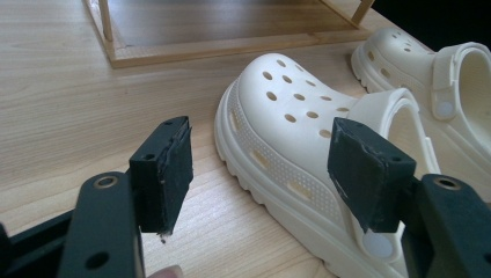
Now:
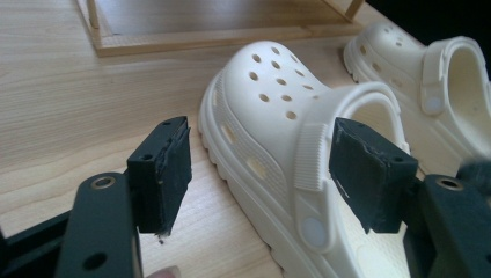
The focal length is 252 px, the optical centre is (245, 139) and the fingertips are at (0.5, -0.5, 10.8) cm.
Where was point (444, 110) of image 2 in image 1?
[455, 115]
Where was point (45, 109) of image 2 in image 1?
[64, 120]
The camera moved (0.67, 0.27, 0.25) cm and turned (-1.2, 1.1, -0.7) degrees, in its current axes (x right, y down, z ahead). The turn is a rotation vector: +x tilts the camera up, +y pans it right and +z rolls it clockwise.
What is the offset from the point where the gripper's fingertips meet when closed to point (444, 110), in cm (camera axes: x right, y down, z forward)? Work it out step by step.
In image 1: (455, 115)
Lens distortion: small
Corrected for the turn = (455, 115) rotated by (1.2, -1.1, 0.7) degrees = (448, 113)
Shift in x = 448 - 444 = 4 px, too small to triangulate
Depth by eye ≈ 25.9 cm
Right of the camera = (x - centre x) × depth / focal length = (444 - 245) × 25.9 / 252 = 20.5 cm
Down from the camera = (y - centre y) × depth / focal length = (110 - 139) × 25.9 / 252 = -3.0 cm
From the fingertips = (right, down, depth) - fingertips = (20.5, -3.0, 25.9) - (0.5, -0.5, 10.8) = (20.0, -2.5, 15.1) cm
Would the fingertips close on that exact spot? no
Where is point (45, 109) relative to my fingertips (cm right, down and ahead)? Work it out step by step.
In image 1: (64, 120)
Lens distortion: small
Corrected for the turn = (64, 120) rotated by (1.2, -1.1, 0.7) degrees = (56, 112)
Shift in x = 56 - 45 = 11 px
Pixels from centre = 56 - 245 = -189 px
Depth = (focal length × move right - pixels from centre × move ahead) / shift = (252 × 0.67 - (-189) × 0.25) / 11 = (168.84 - (-47.25)) / 11 = 216.09 / 11 = 19.6 cm
Right of the camera = (x - centre x) × depth / focal length = (45 - 245) × 19.6 / 252 = -15.6 cm
Down from the camera = (y - centre y) × depth / focal length = (109 - 139) × 19.6 / 252 = -2.3 cm
From the fingertips = (right, down, depth) - fingertips = (-15.6, -2.3, 19.6) - (0.5, -0.5, 10.8) = (-16.1, -1.8, 8.8) cm
Would the fingertips close on that exact spot? no
